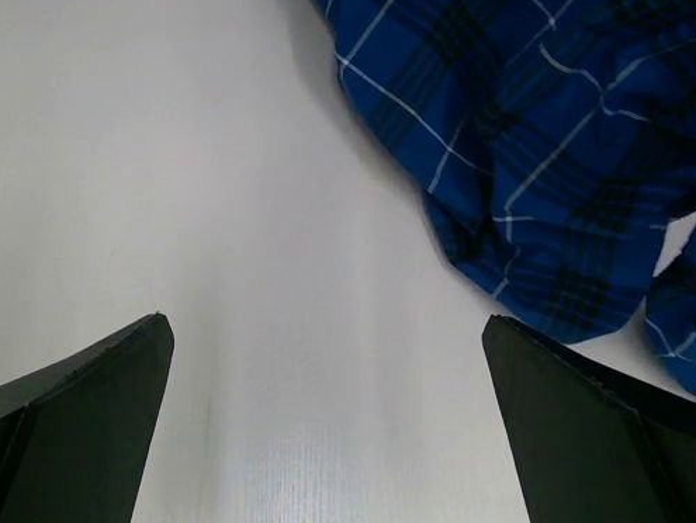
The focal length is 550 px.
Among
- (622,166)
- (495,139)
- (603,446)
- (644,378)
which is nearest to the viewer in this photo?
(603,446)

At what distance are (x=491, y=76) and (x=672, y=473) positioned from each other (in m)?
0.367

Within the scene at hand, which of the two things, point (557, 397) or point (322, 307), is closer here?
point (557, 397)

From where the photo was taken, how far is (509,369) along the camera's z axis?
133mm

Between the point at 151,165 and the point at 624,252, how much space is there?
0.329 metres

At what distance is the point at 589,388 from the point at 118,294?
0.313 meters

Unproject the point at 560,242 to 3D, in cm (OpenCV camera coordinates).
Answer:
(14.7, -1.3, 38.1)

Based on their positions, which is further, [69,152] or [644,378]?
[644,378]

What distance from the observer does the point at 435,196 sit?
1.375 feet

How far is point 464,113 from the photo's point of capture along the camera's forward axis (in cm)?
41.1

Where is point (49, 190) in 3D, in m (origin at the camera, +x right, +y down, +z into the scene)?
(-0.196, -0.047, 0.355)

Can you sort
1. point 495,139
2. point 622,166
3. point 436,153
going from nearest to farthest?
point 622,166 < point 495,139 < point 436,153

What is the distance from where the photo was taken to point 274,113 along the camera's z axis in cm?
43.2

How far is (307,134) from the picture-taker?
0.433 meters

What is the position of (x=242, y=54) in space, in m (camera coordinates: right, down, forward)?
(-0.086, -0.169, 0.443)

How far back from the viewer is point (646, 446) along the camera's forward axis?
0.249 feet

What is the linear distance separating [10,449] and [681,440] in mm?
89

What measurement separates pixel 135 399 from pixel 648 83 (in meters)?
0.320

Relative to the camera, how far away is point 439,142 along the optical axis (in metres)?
0.414

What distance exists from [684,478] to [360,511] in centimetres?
30.5

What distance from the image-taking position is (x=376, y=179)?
439mm

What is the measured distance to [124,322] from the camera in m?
0.340
